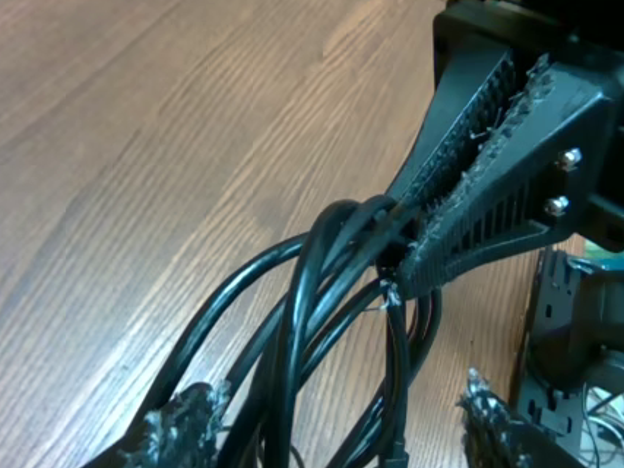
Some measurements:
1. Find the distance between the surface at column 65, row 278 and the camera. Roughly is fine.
Approx. 455 millimetres.
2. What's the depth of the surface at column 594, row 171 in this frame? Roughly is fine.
Approx. 145 millimetres.
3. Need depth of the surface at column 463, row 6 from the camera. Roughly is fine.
Approx. 163 millimetres.
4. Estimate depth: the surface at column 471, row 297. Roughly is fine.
Approx. 517 millimetres.
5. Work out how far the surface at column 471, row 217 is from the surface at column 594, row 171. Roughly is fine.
Approx. 47 millimetres.
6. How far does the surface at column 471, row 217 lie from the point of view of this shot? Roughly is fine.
Approx. 134 millimetres.
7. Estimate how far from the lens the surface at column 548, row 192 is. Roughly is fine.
Approx. 148 millimetres.
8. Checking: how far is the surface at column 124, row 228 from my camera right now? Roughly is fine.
Approx. 489 millimetres.
